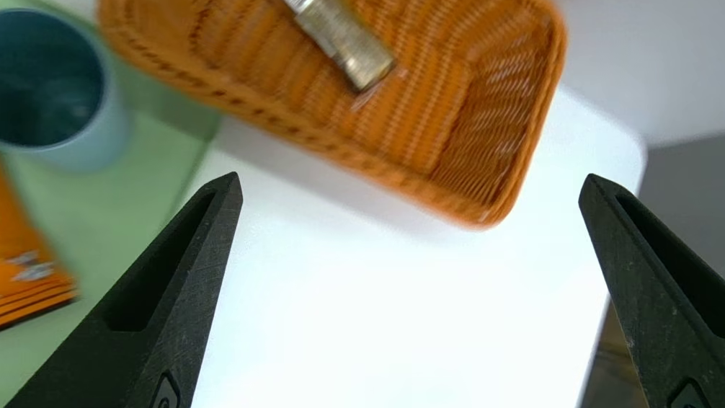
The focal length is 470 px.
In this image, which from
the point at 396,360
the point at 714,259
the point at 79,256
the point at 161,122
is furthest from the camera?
the point at 714,259

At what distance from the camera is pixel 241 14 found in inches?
14.15

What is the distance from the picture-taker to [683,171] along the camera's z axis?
0.668 meters

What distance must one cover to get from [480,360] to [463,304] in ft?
0.173

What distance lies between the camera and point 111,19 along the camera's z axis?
26.0 cm

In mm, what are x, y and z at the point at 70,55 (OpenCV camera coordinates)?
(-170, -87, 275)

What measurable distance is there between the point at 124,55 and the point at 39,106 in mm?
88

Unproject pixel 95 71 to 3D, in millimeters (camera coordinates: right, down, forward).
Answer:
(-162, -81, 286)

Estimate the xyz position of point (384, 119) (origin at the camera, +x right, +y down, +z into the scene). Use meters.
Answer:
(0.019, -0.071, 0.394)

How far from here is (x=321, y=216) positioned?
382mm

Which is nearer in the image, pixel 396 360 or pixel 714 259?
pixel 396 360

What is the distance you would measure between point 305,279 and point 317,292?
0.046ft

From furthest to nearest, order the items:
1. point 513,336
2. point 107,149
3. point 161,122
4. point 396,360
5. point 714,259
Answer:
point 714,259
point 513,336
point 396,360
point 161,122
point 107,149

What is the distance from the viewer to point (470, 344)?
1.354 feet

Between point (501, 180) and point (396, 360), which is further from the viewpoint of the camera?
point (396, 360)

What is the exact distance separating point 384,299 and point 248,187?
14.4 centimetres

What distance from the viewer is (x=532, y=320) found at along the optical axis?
1.429 feet

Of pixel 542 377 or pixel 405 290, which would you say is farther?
pixel 542 377

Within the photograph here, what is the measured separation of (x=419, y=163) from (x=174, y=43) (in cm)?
20.7

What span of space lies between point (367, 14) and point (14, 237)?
12.09 inches

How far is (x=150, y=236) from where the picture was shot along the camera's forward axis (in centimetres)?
33.8

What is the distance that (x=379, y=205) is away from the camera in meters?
0.399

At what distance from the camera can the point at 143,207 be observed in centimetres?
33.9
